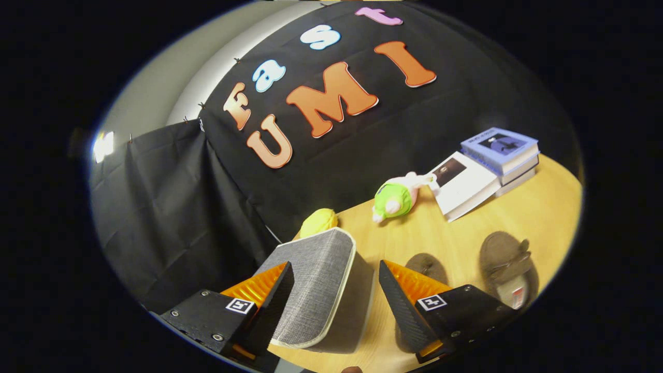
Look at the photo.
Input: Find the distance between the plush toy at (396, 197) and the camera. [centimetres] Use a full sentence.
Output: Seen from the camera, the plush toy at (396, 197) lies at a depth of 42.2 centimetres.
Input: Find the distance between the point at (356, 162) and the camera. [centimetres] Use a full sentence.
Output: Seen from the camera, the point at (356, 162) lies at a depth of 75.1 centimetres.
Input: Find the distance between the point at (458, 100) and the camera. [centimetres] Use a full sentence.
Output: Seen from the camera, the point at (458, 100) lies at a depth of 46.2 centimetres.
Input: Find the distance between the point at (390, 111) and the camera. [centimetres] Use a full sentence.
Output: Seen from the camera, the point at (390, 111) lies at a depth of 59.4 centimetres.
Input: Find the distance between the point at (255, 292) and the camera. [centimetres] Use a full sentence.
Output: Seen from the camera, the point at (255, 292) lies at a depth of 8.3 centimetres.
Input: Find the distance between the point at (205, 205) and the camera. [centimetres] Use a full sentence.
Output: Seen from the camera, the point at (205, 205) lies at a depth of 82.7 centimetres.
